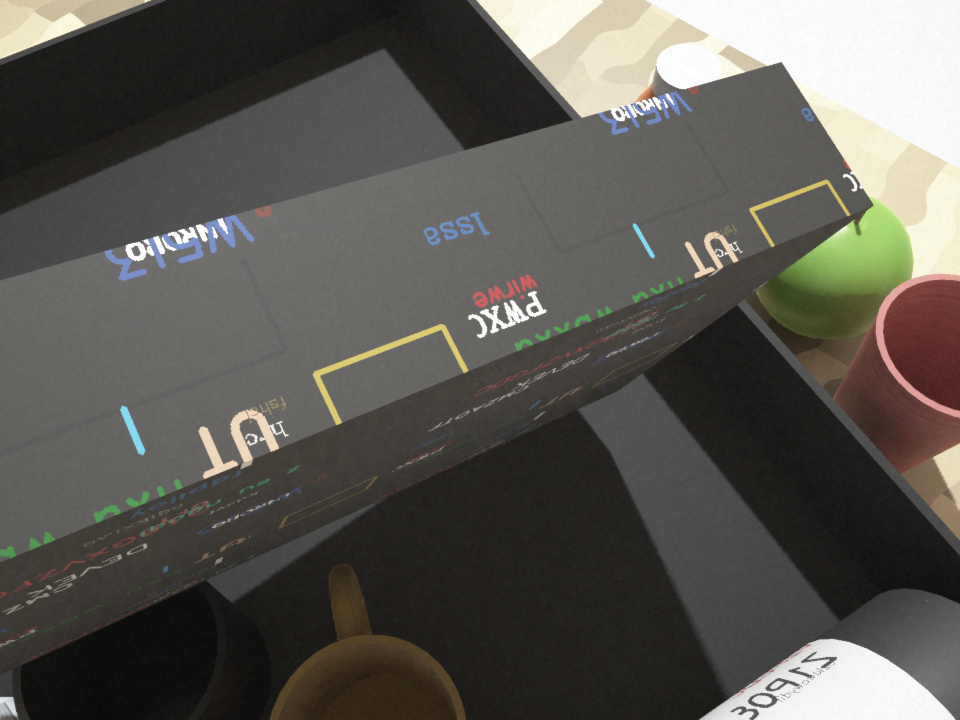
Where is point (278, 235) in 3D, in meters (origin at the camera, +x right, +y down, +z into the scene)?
(-0.046, -0.028, 0.200)

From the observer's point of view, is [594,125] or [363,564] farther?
[363,564]

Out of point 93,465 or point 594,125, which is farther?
point 594,125

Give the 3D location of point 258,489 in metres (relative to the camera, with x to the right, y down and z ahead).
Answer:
(-0.054, 0.032, 0.213)

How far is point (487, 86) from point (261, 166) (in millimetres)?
142

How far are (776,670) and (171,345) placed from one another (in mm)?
246

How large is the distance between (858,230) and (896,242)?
0.020 meters

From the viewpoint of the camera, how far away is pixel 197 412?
0.590 feet

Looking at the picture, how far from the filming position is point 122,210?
506 mm

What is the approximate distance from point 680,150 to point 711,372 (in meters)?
0.215

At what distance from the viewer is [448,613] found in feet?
1.311

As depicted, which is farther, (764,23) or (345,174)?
(764,23)

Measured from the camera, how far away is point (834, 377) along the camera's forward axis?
1.505 ft

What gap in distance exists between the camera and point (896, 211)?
50.9 centimetres

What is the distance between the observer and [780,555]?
412 millimetres

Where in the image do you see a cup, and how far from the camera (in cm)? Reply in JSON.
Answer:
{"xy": [920, 361], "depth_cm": 42.1}

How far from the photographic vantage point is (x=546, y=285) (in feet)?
0.714

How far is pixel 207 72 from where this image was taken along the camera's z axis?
53.6cm
